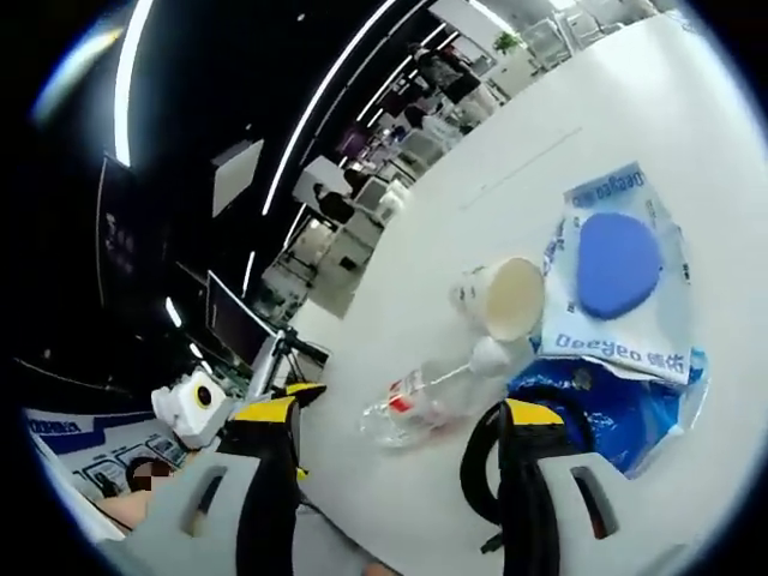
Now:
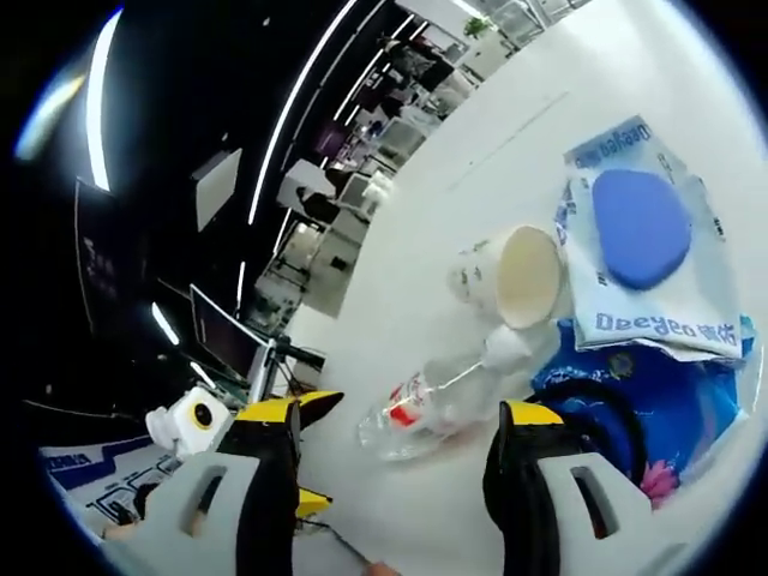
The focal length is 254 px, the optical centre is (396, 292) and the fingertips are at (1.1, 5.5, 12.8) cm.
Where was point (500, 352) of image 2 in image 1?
[483, 358]
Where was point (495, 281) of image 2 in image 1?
[485, 301]
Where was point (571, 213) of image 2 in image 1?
[559, 248]
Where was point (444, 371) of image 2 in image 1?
[439, 370]
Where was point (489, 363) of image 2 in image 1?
[474, 366]
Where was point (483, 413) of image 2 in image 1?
[467, 408]
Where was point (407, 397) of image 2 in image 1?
[405, 390]
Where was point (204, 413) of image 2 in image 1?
[205, 394]
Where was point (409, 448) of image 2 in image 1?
[402, 434]
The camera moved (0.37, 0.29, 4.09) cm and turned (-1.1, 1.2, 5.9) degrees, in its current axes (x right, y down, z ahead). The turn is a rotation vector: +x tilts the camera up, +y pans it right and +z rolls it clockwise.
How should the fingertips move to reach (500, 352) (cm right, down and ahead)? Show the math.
Match in image 1: (483, 358)
Lens distortion: too large to triangulate
Depth ≈ 15.0 cm
Right of the camera ≈ 6.7 cm
Down from the camera ≈ 3.8 cm
Offset = (right, down, depth) - fingertips = (6.7, 3.8, 15.0) - (1.1, 5.5, 12.8) = (5.6, -1.7, 2.2) cm
Between the fingers? no
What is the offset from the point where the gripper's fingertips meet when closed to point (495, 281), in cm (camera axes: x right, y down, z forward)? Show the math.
Match in image 1: (485, 301)
Lens distortion: small
Without the rotation = (485, 301) rotated by (1.1, -1.2, -5.9) degrees = (479, 287)
Shift in x = 479 - 495 = -16 px
Pixels from centre = 479 - 396 = 83 px
Depth = (focal length × move right - pixels from centre × move ahead) / shift = (254 × 0.37 - 83 × 4.09) / (-16) = (93.98 - 339.47) / (-16) = -245.49 / (-16) = 15.3 cm
Right of the camera ≈ 6.2 cm
Down from the camera ≈ -0.7 cm
Offset = (right, down, depth) - fingertips = (6.2, -0.7, 15.3) - (1.1, 5.5, 12.8) = (5.1, -6.2, 2.5) cm
Between the fingers? no
